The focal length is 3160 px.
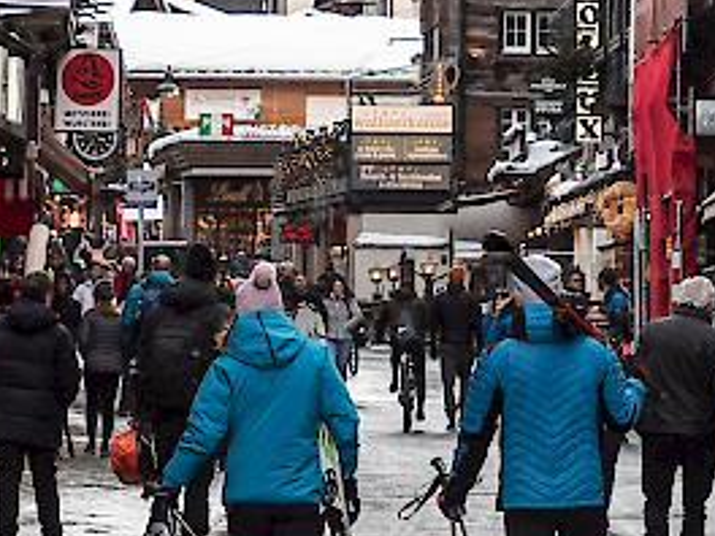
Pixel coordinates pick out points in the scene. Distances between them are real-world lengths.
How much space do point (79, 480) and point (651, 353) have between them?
10.3m

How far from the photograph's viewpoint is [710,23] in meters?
45.8

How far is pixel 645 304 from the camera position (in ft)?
164

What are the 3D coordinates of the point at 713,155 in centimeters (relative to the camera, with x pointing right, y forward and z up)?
(608, 5380, 192)

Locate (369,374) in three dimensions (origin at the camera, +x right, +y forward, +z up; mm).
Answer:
(224, 57926, -1963)

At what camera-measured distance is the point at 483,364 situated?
40.2 feet

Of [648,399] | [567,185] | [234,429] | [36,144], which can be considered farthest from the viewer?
[567,185]

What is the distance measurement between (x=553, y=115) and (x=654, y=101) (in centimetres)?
2619

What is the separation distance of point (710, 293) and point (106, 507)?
7.07 m

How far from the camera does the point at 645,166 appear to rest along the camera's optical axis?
158ft

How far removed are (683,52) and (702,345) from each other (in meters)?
29.8

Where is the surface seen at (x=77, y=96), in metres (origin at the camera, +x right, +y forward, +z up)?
(-3.56, 40.25, 2.19)

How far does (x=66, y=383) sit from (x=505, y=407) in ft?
22.8

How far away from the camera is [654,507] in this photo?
17.9m

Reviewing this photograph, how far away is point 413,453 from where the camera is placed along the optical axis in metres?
32.4

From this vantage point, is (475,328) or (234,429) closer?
(234,429)

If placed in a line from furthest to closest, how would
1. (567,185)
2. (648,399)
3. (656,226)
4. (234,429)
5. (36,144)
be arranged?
(567,185) > (656,226) > (36,144) > (648,399) > (234,429)

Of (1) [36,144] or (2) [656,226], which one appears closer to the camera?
(1) [36,144]

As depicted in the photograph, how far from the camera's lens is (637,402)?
12212 mm

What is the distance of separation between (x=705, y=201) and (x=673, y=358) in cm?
3408

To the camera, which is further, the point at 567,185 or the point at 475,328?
the point at 567,185

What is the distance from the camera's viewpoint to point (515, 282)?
12249mm

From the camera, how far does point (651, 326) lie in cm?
1825
